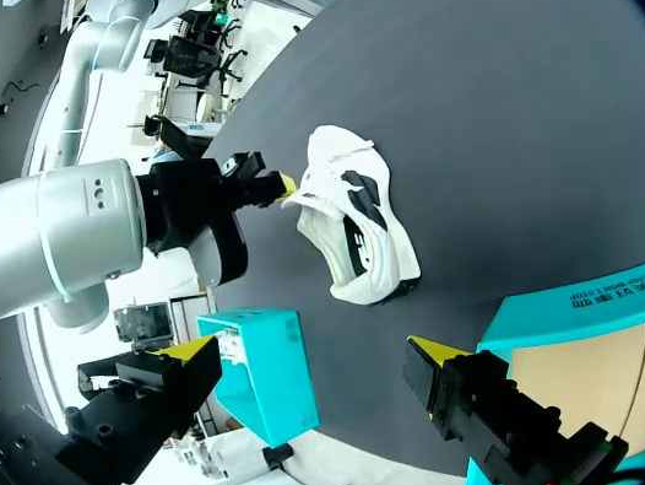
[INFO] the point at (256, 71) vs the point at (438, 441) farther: The point at (256, 71)
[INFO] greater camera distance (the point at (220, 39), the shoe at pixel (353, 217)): The point at (220, 39)
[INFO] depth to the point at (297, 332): 0.54m
